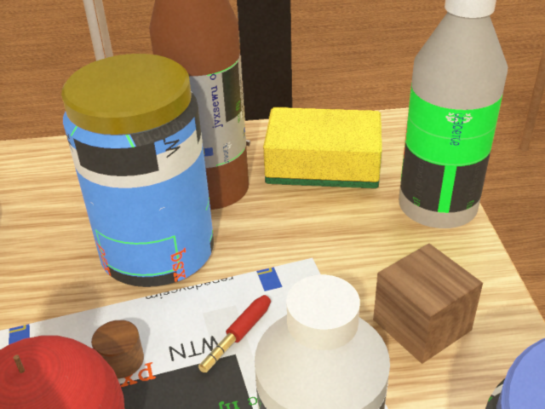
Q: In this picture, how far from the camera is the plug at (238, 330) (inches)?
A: 16.1
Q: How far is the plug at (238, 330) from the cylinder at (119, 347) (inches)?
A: 2.8
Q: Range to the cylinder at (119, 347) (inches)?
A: 15.2
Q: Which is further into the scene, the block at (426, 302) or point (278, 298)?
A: point (278, 298)
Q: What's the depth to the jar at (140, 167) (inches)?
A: 15.1
